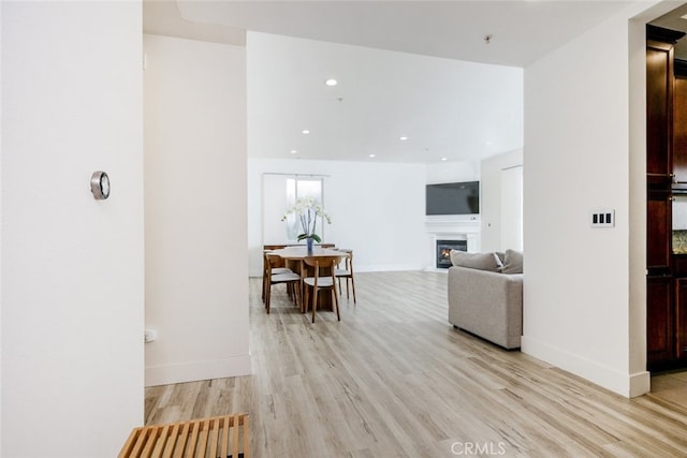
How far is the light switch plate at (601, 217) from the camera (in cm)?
236.4
